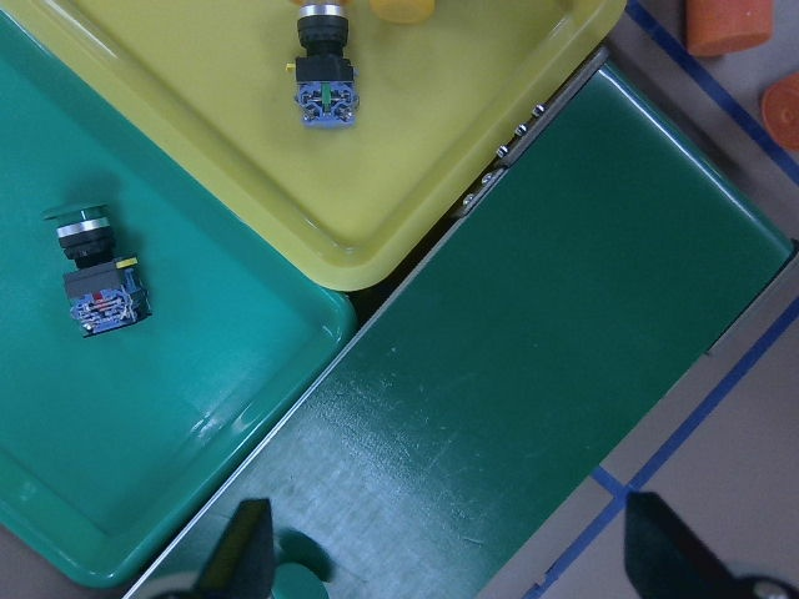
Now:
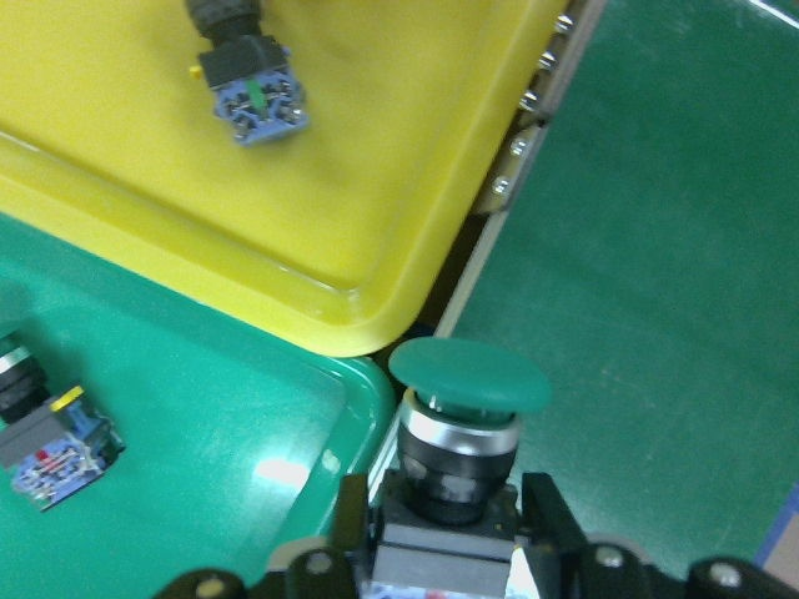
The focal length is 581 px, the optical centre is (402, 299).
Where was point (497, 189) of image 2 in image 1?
[465, 201]
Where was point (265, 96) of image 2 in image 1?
[331, 98]
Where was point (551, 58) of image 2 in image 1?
[523, 128]
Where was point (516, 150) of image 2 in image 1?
[484, 180]
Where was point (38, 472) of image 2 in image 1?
[90, 308]
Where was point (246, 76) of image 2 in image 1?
[324, 81]
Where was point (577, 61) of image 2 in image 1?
[536, 135]
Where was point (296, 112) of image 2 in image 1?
[349, 114]
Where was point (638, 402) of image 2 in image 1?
[518, 369]
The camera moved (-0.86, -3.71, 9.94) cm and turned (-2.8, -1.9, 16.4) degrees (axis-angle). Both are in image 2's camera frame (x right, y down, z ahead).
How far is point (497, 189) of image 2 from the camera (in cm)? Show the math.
In image 1: (465, 201)
Lens distortion: small
Corrected for the turn = (465, 201) rotated by (2.8, 1.9, -16.4) degrees = (450, 155)
Parallax in x = 450 - 497 = -47 px
Pixels from centre = 450 - 402 = 48 px
Depth = (focal length * move right - pixels from centre * move ahead) / parallax = (581 * (-0.86) - 48 * 9.94) / (-47) = (-499.66 - 477.12) / (-47) = -976.78 / (-47) = 20.8 cm
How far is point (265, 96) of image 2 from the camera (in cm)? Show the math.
In image 1: (331, 98)
Lens distortion: small
Corrected for the turn = (331, 98) rotated by (2.8, 1.9, -16.4) degrees = (291, 93)
Parallax in x = 291 - 265 = 26 px
Pixels from centre = 291 - 402 = -111 px
Depth = (focal length * move right - pixels from centre * move ahead) / parallax = (581 * (-0.86) - (-111) * 9.94) / 26 = (-499.66 - (-1103.34)) / 26 = 603.68 / 26 = 23.2 cm
